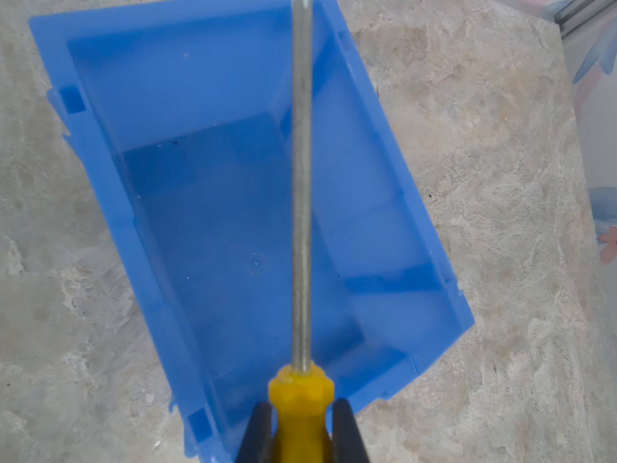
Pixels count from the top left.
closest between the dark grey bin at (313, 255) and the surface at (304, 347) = No dark grey bin in view
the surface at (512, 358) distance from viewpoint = 34 centimetres
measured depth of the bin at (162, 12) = 15 centimetres
